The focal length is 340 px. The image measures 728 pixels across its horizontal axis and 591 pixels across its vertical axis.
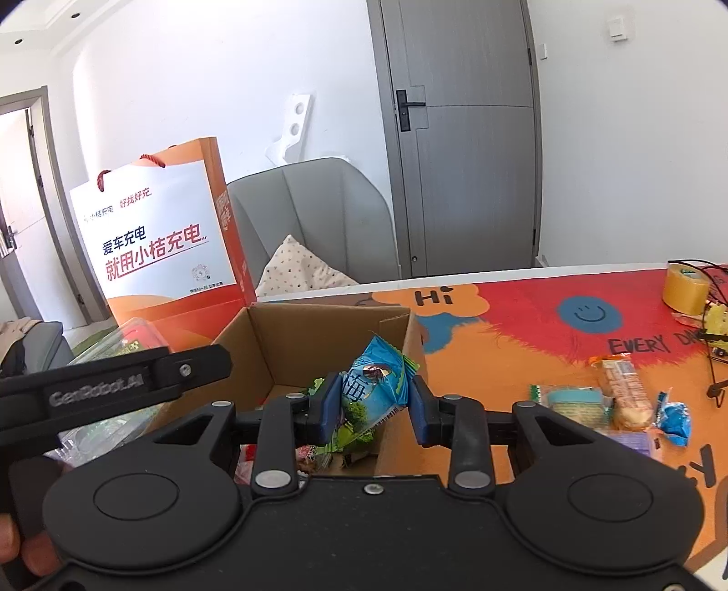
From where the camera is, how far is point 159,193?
32.3 centimetres

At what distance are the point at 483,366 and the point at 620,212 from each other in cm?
110.1

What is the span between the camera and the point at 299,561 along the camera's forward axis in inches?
1.47

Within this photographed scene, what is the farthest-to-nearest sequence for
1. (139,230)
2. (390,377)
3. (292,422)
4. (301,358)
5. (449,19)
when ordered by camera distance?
(449,19) → (139,230) → (301,358) → (390,377) → (292,422)

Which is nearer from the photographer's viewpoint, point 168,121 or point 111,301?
point 111,301

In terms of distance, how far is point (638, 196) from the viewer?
0.852m

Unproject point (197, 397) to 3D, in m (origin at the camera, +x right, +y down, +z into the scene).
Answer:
(-0.132, 0.073, 0.223)

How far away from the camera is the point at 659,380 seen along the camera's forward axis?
258 millimetres

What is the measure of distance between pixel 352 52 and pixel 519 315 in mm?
1677

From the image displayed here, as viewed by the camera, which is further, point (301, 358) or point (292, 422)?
point (301, 358)

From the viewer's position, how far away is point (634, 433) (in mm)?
190

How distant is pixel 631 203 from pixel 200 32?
7.502ft

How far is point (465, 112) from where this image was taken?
156.2 cm

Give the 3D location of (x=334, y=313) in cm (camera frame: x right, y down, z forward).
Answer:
(-3.2, 1.1, 27.7)

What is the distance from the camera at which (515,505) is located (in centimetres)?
4.7

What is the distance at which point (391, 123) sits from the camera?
1616 mm

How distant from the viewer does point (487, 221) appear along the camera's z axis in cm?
186.1

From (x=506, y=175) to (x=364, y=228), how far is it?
1222mm

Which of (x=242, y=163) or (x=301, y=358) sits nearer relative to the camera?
(x=301, y=358)

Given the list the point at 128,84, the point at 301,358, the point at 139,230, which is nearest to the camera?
the point at 301,358

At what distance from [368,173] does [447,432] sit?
71.50 inches

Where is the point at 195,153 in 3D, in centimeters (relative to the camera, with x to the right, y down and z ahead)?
(-19.9, -16.3, 31.7)

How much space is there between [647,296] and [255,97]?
1913 millimetres
